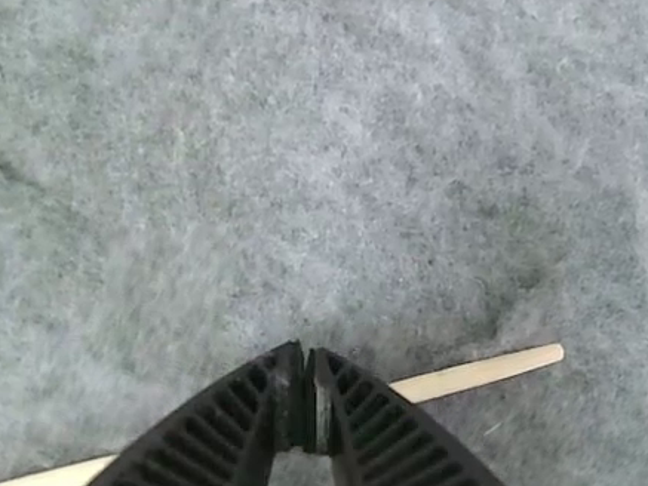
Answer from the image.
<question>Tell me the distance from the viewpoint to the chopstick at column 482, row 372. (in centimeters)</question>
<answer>Somewhere near 15.8 centimeters.</answer>
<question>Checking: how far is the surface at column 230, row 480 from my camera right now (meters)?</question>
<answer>0.094 meters.</answer>
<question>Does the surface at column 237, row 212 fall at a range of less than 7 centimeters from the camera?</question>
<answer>no</answer>
